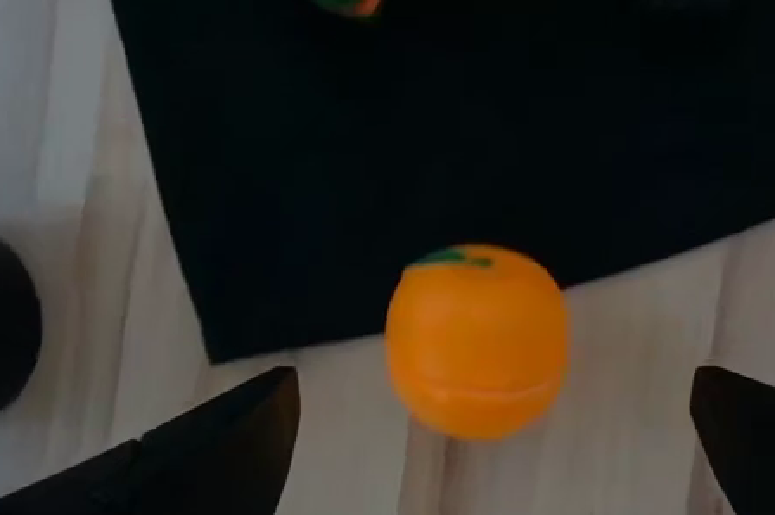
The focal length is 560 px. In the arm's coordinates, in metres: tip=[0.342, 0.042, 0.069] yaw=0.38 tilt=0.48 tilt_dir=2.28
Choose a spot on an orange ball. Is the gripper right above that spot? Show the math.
Orange ball: pixel (478, 315)
Going straight down, the gripper lands at: (511, 390)
Error right in the picture ≈ -0.009 m
Error up in the picture ≈ 0.019 m
Picture right, in the arm's axes = (cos(yaw), sin(yaw)) = (cos(0.38), sin(0.38)) = (0.929, 0.371)
Picture up, in the arm's axes = (-sin(yaw), cos(yaw)) = (-0.371, 0.929)
Move = error right · picture right + error up · picture up = -0.009 · (0.929, 0.371) + 0.019 · (-0.371, 0.929) = (-0.015, 0.014) m
Goal = tip + move = (0.342, 0.042) + (-0.015, 0.014) = (0.327, 0.056) m
Length of the move = √((-0.015)² + 0.014²) = 0.021 m
Lined up (within 0.02 m)? 0.021 ≥ 0.02, so no
